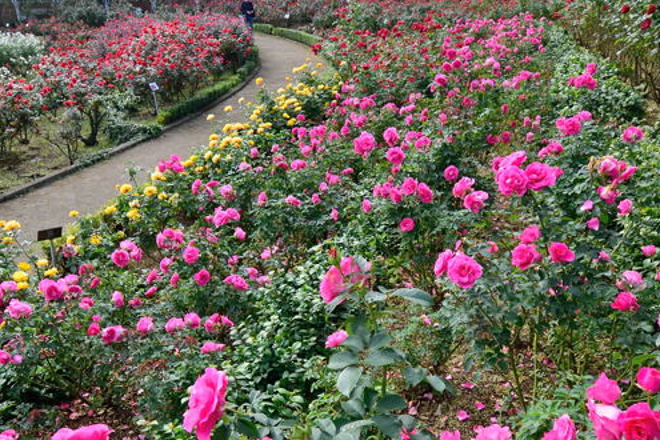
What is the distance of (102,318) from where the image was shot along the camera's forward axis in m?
3.16

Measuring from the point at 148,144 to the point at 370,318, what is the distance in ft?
27.6

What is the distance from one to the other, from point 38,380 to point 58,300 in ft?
1.65

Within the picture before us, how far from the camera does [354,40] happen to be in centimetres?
1005

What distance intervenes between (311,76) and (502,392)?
6.83 meters

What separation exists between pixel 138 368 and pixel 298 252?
158 cm

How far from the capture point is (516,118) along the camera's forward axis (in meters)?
5.09

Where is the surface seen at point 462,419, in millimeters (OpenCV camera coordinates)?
(629, 972, 2735)

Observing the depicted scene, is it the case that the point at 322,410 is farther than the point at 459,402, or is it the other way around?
the point at 459,402

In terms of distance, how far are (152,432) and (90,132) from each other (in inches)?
334

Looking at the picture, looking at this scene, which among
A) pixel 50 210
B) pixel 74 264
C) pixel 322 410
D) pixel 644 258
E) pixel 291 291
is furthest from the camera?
pixel 50 210

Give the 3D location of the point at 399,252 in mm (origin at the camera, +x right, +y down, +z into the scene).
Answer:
(415, 217, 3564)

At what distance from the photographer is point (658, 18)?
221 inches

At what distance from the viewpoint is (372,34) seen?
39.3 ft

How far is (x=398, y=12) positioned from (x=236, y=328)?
12.6 metres

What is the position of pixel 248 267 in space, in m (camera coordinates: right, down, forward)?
(-0.51, 0.30, 3.45)

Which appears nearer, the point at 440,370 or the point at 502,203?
the point at 440,370

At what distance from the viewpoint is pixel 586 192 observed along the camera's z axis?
10.0 ft

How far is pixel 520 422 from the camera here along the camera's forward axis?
1.93 metres

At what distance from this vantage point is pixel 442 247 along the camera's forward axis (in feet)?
11.7

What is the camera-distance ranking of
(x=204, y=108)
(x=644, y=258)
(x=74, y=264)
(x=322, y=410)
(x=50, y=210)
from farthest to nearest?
(x=204, y=108), (x=50, y=210), (x=74, y=264), (x=644, y=258), (x=322, y=410)

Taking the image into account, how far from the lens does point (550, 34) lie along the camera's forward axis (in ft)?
28.2

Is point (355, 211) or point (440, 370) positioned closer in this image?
point (440, 370)
